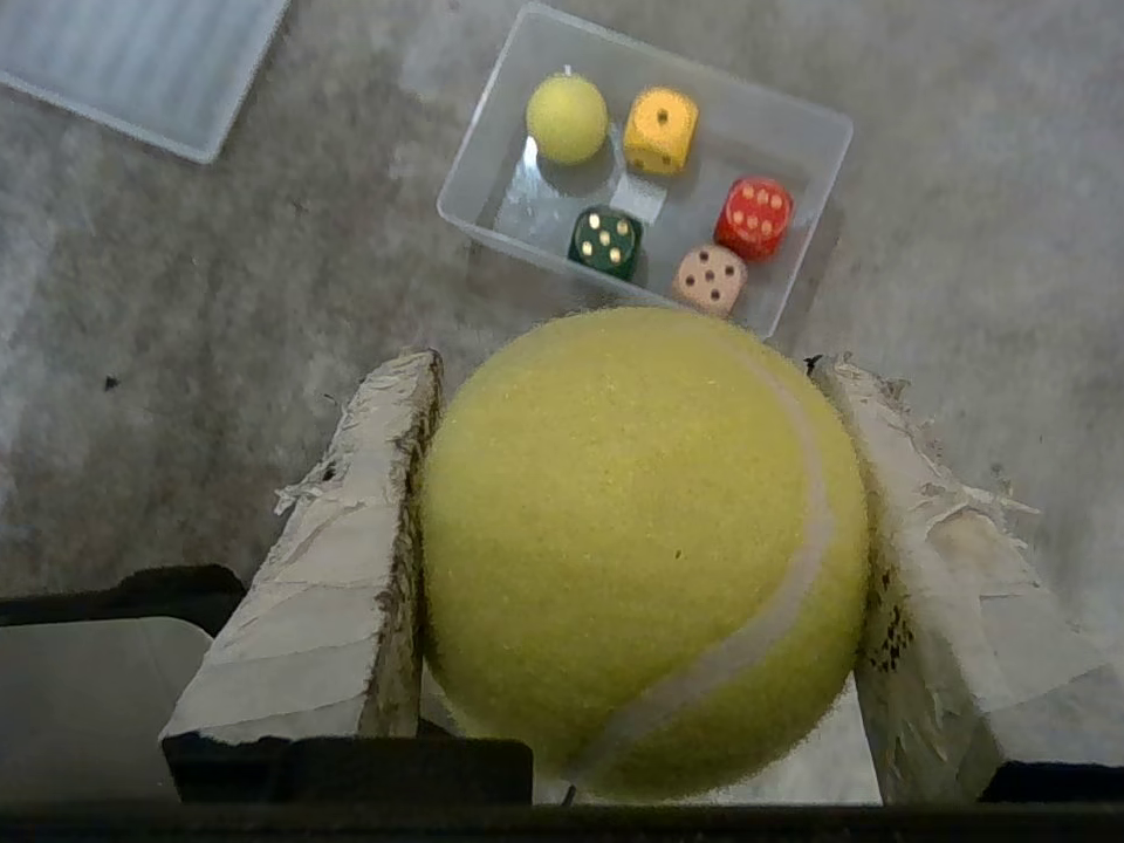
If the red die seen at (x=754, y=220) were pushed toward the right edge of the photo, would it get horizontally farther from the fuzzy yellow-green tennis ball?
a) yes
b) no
a)
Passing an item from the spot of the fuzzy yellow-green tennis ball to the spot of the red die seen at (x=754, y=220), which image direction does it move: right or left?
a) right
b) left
a)
